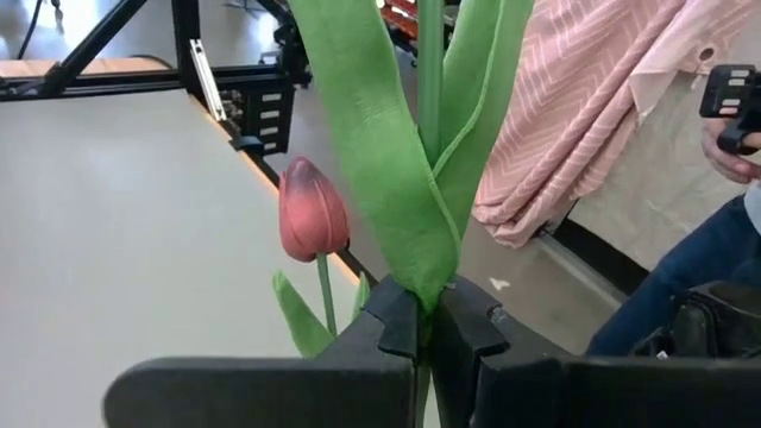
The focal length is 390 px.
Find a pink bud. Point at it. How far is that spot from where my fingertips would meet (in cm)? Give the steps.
Where the fingertips would meet: at (419, 285), depth ≈ 11.0 cm
Pink bud: at (312, 213), depth ≈ 16.5 cm
Forward = object depth - fingertip depth = 16.5 - 11.0 = 5.5 cm
Right of the fingertips ≈ -4.1 cm
Down from the fingertips ≈ -2.1 cm
Straight-line distance = sqrt(forward^2 + right^2 + down^2) = sqrt(5.5^2 + (-4.1)^2 + (-2.1)^2) = 7.2 cm
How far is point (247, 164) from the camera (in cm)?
62.7
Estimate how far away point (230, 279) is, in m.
0.459
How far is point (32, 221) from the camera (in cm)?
44.4
